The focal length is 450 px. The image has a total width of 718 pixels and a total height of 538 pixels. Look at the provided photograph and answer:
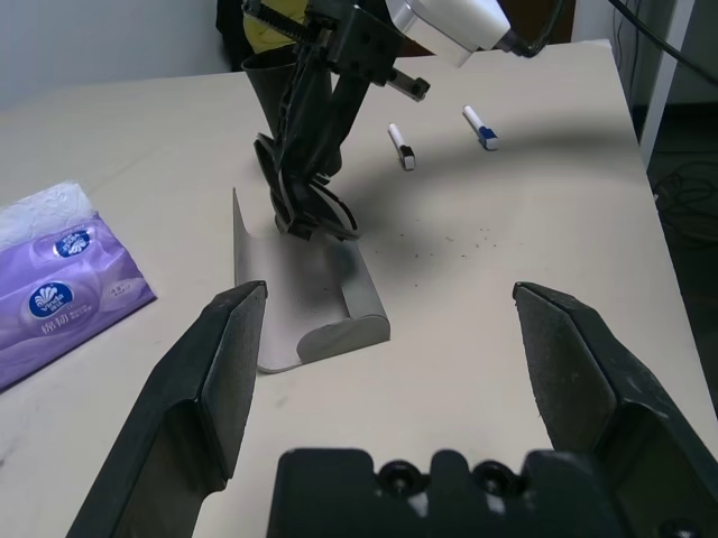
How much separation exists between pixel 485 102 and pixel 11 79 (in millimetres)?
1453

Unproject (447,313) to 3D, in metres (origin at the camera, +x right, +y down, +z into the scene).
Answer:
(0.055, 0.026, 0.275)

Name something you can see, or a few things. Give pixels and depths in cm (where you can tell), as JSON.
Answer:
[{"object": "open grey glasses case", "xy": [309, 304]}, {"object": "black cup", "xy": [269, 84], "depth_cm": 37.2}]

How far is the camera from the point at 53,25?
1380mm

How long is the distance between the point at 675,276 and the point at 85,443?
35.5 centimetres

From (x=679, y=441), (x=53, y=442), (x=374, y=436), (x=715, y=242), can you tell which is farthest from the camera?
(x=715, y=242)

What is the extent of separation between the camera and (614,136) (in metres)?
0.405

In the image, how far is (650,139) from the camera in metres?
1.379

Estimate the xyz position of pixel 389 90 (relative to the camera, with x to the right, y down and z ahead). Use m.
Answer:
(0.043, -0.252, 0.614)

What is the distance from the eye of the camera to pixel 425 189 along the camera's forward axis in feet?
1.290

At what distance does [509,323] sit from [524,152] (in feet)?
0.719

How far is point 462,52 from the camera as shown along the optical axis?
248 mm

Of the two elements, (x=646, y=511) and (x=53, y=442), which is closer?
(x=646, y=511)

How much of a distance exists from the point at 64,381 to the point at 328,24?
27.4cm

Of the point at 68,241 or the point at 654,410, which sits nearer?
the point at 654,410

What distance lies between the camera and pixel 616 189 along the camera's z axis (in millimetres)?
340

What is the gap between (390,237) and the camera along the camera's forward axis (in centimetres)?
34.7

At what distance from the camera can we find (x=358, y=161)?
45.7cm
